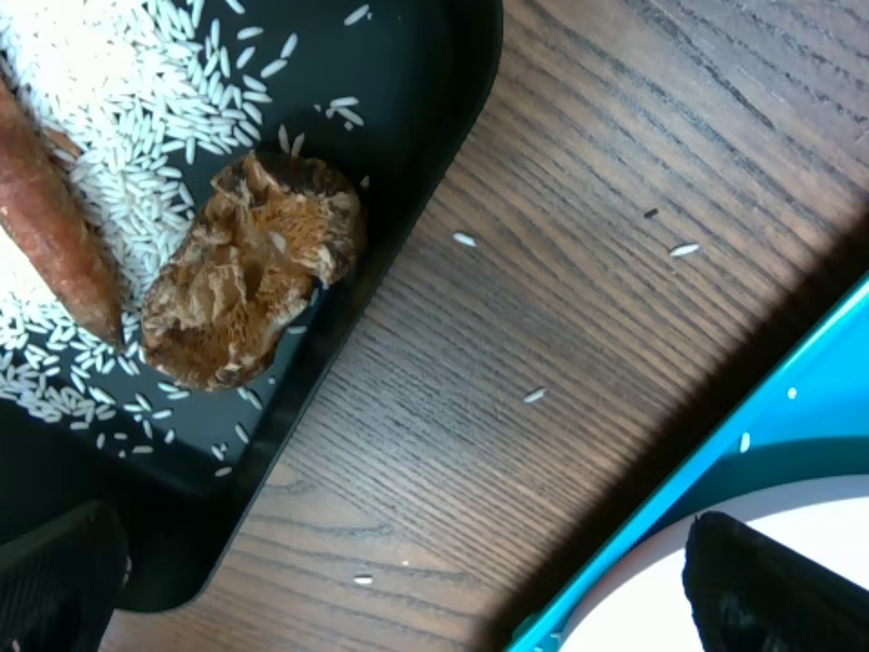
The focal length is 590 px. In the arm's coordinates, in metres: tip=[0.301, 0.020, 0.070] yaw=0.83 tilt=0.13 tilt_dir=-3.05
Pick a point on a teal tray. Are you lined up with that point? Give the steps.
Teal tray: at (866, 406)
Spot straight below the gripper: (430, 347)
Offset right in the image ≈ 0.118 m
Offset up in the image ≈ -0.010 m
Image right, in the arm's axes = (cos(yaw), sin(yaw)) = (cos(0.83), sin(0.83)) = (0.675, 0.738)
Image up, in the arm's axes = (-sin(yaw), cos(yaw)) = (-0.738, 0.675)
Move = offset right * image right + offset up * image up = 0.118 * (0.675, 0.738) + (-0.010) * (-0.738, 0.675) = (0.087, 0.080) m
Goal = tip + move = (0.301, 0.020) + (0.087, 0.080) = (0.388, 0.100) m
Length of the move = sqrt(0.087^2 + 0.080^2) = 0.118 m
Lined up (within 0.02 m)? 0.118 >= 0.02, so no
